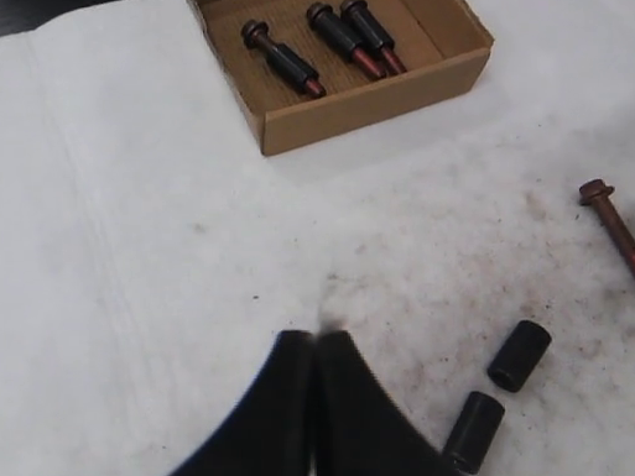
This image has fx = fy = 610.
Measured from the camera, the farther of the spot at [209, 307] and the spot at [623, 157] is the spot at [623, 157].
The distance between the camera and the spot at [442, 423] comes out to 30.5 cm.
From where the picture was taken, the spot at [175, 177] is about 36.0 cm away.
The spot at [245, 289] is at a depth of 33.0 cm.
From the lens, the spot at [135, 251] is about 33.6 cm away.
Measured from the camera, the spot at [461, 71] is 37.8 cm away.
